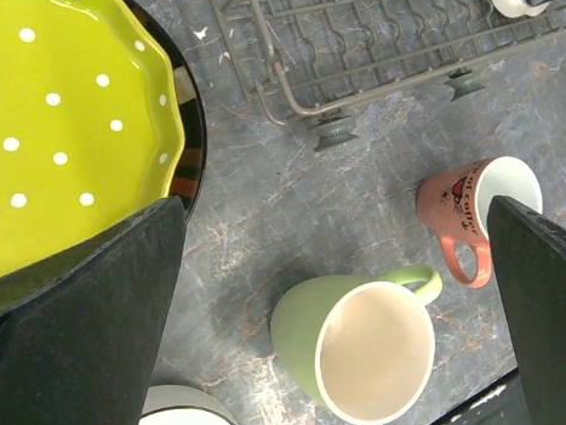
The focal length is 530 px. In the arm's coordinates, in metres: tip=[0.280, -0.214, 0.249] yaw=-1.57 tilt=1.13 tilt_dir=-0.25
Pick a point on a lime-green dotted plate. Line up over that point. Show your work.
Lime-green dotted plate: at (4, 135)
Spot straight below the gripper: (177, 227)
Offset right in the picture ≈ -0.104 m
Offset up in the picture ≈ 0.050 m
Picture right, in the arm's axes = (cos(yaw), sin(yaw)) = (cos(-1.57), sin(-1.57)) = (0.001, -1.000)
Picture up, in the arm's axes = (-sin(yaw), cos(yaw)) = (1.000, 0.001)
Move = offset right × picture right + offset up × picture up = -0.104 × (0.001, -1.000) + 0.050 × (1.000, 0.001) = (0.050, 0.104) m
Goal = tip + move = (0.280, -0.214) + (0.050, 0.104) = (0.330, -0.110) m
Length of the move = √(0.050² + 0.104²) = 0.115 m
Lined up before moving (within 0.02 m)? 0.115 ≥ 0.02, so no
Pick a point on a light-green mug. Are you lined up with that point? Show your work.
Light-green mug: at (350, 322)
Spot straight below the gripper: (177, 227)
Offset right in the picture ≈ 0.122 m
Offset up in the picture ≈ -0.068 m
Picture right, in the arm's axes = (cos(yaw), sin(yaw)) = (cos(-1.57), sin(-1.57)) = (0.001, -1.000)
Picture up, in the arm's axes = (-sin(yaw), cos(yaw)) = (1.000, 0.001)
Move = offset right × picture right + offset up × picture up = 0.122 × (0.001, -1.000) + (-0.068) × (1.000, 0.001) = (-0.068, -0.122) m
Goal = tip + move = (0.280, -0.214) + (-0.068, -0.122) = (0.212, -0.336) m
Length of the move = √((-0.068)² + (-0.122)²) = 0.140 m
Lined up (within 0.02 m)? 0.140 ≥ 0.02, so no
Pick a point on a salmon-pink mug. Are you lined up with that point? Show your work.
Salmon-pink mug: at (457, 192)
Spot straight below the gripper: (177, 227)
Offset right in the picture ≈ 0.189 m
Offset up in the picture ≈ 0.025 m
Picture right, in the arm's axes = (cos(yaw), sin(yaw)) = (cos(-1.57), sin(-1.57)) = (0.001, -1.000)
Picture up, in the arm's axes = (-sin(yaw), cos(yaw)) = (1.000, 0.001)
Move = offset right × picture right + offset up × picture up = 0.189 × (0.001, -1.000) + 0.025 × (1.000, 0.001) = (0.025, -0.189) m
Goal = tip + move = (0.280, -0.214) + (0.025, -0.189) = (0.305, -0.403) m
Length of the move = √(0.025² + (-0.189)²) = 0.191 m
Lined up (within 0.02 m)? 0.191 ≥ 0.02, so no
